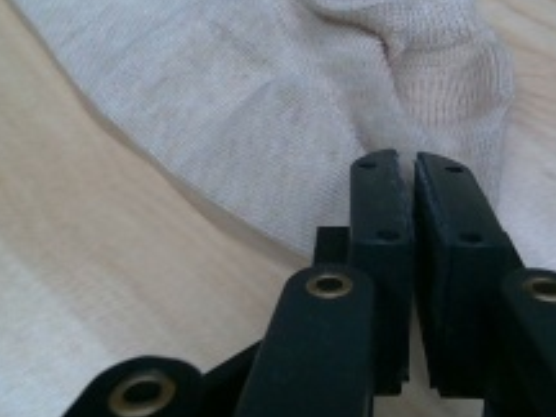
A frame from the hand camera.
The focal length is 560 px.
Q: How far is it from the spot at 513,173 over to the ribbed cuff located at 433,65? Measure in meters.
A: Roughly 0.028m.
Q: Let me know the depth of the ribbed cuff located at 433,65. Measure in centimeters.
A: Roughly 11.0cm.
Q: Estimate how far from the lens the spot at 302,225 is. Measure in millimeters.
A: Roughly 97mm.
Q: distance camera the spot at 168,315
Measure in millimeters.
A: Roughly 111mm.
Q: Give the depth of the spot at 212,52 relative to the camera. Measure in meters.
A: Roughly 0.120m.
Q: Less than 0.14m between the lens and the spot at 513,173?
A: Yes.
